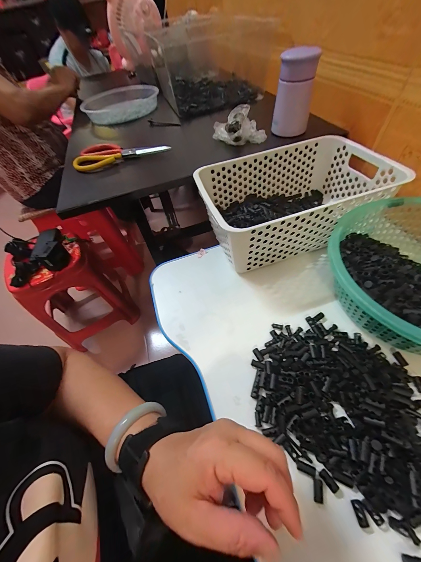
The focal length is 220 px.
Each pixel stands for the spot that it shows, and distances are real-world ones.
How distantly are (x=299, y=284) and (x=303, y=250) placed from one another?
0.216ft

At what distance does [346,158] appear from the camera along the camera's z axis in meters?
0.433

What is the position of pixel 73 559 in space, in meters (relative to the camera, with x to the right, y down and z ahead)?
(-0.115, 0.233, 0.180)

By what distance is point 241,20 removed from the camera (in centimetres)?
72.6

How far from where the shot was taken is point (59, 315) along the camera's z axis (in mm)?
1130

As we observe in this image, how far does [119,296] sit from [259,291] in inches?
33.08

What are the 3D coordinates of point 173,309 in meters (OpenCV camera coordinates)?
(-0.061, 0.048, 0.362)

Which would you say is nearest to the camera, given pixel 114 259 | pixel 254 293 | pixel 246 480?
pixel 246 480

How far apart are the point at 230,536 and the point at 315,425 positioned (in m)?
0.139

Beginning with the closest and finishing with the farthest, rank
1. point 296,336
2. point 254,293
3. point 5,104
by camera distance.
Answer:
point 296,336 < point 254,293 < point 5,104

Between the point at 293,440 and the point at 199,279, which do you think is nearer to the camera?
the point at 293,440

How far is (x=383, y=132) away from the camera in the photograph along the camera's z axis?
0.407 metres

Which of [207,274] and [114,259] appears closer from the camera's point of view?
[207,274]

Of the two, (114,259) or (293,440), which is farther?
(114,259)

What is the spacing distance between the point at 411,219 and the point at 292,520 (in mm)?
415

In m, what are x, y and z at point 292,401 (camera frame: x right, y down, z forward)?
(0.095, 0.140, 0.250)

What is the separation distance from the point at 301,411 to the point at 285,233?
0.235 meters

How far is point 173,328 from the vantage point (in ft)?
1.109

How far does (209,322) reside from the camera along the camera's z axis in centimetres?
34.1

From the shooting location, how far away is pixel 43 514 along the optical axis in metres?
0.173

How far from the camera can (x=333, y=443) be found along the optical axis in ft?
0.752

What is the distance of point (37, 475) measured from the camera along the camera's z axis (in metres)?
0.187

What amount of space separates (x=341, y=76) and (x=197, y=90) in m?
0.374
